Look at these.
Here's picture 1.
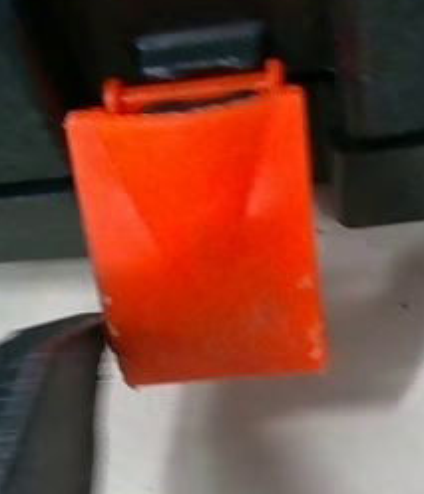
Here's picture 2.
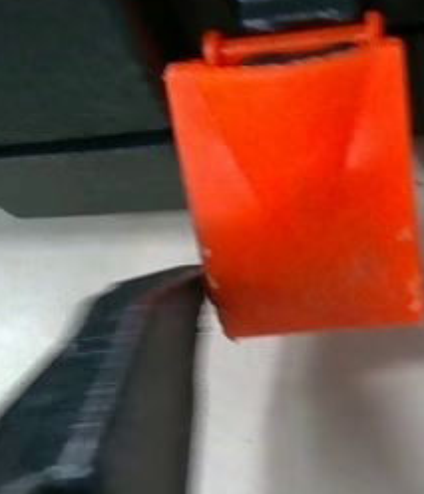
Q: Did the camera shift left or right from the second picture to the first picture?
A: right
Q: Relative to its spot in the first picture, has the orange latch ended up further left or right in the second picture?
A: right
